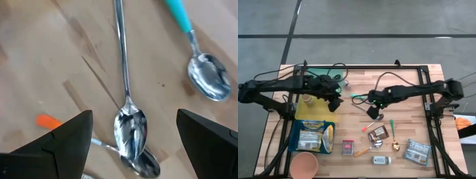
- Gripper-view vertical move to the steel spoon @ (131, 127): Down.
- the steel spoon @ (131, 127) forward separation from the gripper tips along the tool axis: 69 mm.
